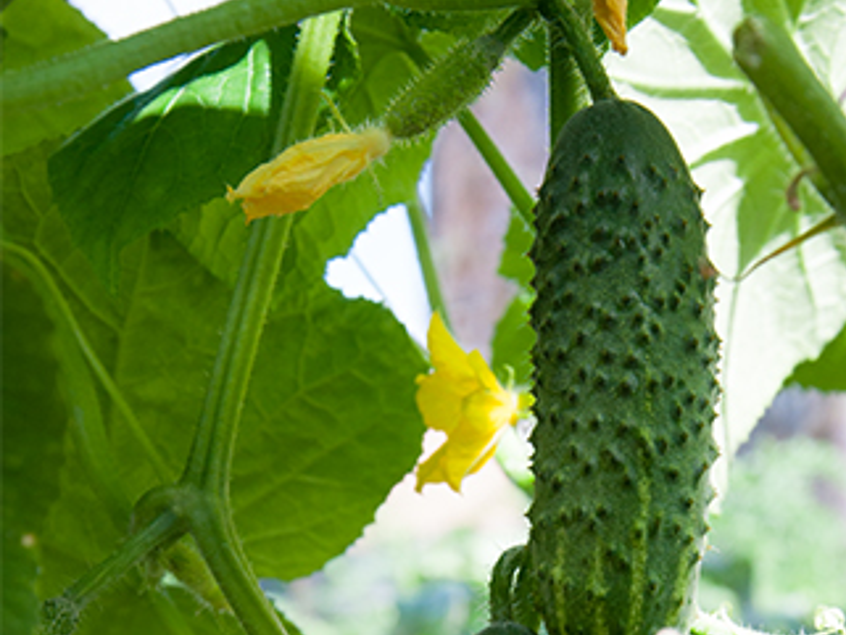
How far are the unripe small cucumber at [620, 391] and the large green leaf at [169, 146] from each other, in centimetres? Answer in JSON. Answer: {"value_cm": 12.9}
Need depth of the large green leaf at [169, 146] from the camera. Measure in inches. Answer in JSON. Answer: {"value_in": 17.8}
